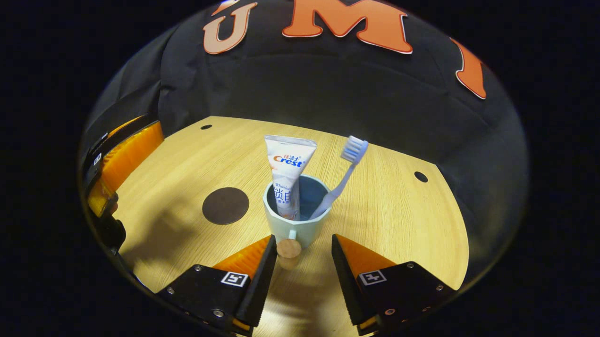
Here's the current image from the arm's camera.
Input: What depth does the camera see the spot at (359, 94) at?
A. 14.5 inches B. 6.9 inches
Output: A
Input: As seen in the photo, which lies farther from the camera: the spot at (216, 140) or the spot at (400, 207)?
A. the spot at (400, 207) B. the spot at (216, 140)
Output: B
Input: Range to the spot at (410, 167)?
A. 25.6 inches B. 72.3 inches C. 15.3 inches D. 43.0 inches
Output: C
